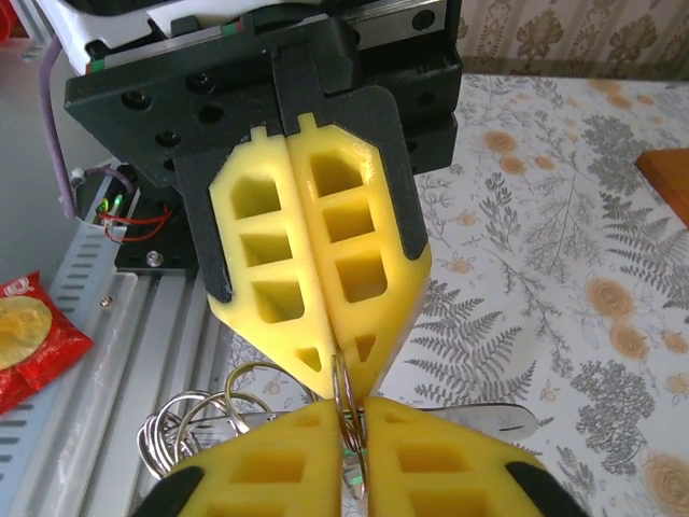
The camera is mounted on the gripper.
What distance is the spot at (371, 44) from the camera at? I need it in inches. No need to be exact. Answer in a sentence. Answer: The distance between the lens and the spot at (371, 44) is 4 in.
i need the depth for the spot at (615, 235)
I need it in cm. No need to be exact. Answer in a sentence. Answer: In this image, the depth of the spot at (615, 235) is roughly 41 cm.
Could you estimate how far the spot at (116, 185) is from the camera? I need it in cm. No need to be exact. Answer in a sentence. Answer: Looking through the camera, the spot at (116, 185) is about 42 cm away.
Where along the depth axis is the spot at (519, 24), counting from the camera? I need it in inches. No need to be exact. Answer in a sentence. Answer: Looking through the camera, the spot at (519, 24) is about 24 in away.
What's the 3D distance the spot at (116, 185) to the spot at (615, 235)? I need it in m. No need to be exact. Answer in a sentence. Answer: A straight line from the spot at (116, 185) to the spot at (615, 235) would be 0.50 m long.
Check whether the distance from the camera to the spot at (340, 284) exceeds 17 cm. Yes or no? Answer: no
